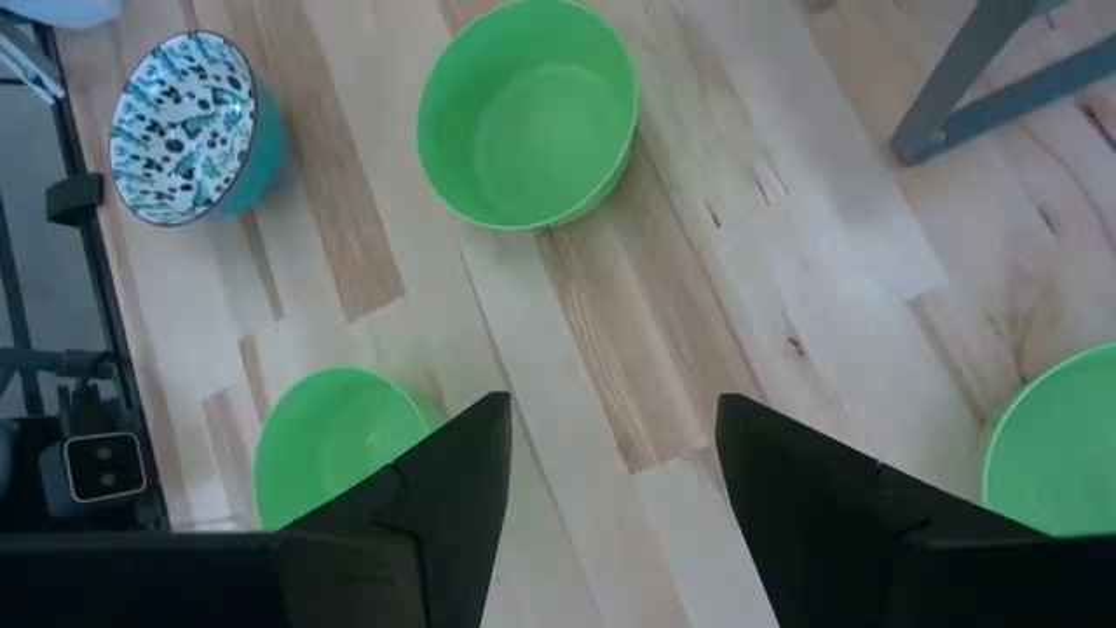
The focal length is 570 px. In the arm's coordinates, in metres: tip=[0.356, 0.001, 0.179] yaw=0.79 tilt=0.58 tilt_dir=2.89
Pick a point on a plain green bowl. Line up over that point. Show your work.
Plain green bowl: pixel (1048, 485)
Spot straight below the gripper: (699, 404)
Gap right in the picture ≈ 0.146 m
Gap up in the picture ≈ -0.033 m
Picture right, in the arm's axes = (cos(yaw), sin(yaw)) = (cos(0.79), sin(0.79)) = (0.704, 0.710)
Picture up, in the arm's axes = (-sin(yaw), cos(yaw)) = (-0.710, 0.704)
Move = gap right * picture right + gap up * picture up = 0.146 * (0.704, 0.710) + (-0.033) * (-0.710, 0.704) = (0.126, 0.080) m
Goal = tip + move = (0.356, 0.001) + (0.126, 0.080) = (0.482, 0.081) m
Length of the move = sqrt(0.126^2 + 0.080^2) = 0.149 m
Lined up before moving (within 0.02 m)? 0.149 >= 0.02, so no
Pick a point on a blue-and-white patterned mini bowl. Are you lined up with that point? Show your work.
Blue-and-white patterned mini bowl: pixel (196, 136)
Spot straight below the gripper: (699, 404)
Gap right in the picture ≈ -0.332 m
Gap up in the picture ≈ 0.180 m
Picture right, in the arm's axes = (cos(yaw), sin(yaw)) = (cos(0.79), sin(0.79)) = (0.704, 0.710)
Picture up, in the arm's axes = (-sin(yaw), cos(yaw)) = (-0.710, 0.704)
Move = gap right * picture right + gap up * picture up = -0.332 * (0.704, 0.710) + 0.180 * (-0.710, 0.704) = (-0.362, -0.109) m
Goal = tip + move = (0.356, 0.001) + (-0.362, -0.109) = (-0.006, -0.108) m
Length of the move = sqrt((-0.362)^2 + (-0.109)^2) = 0.378 m
Lined up (within 0.02 m)? 0.378 >= 0.02, so no
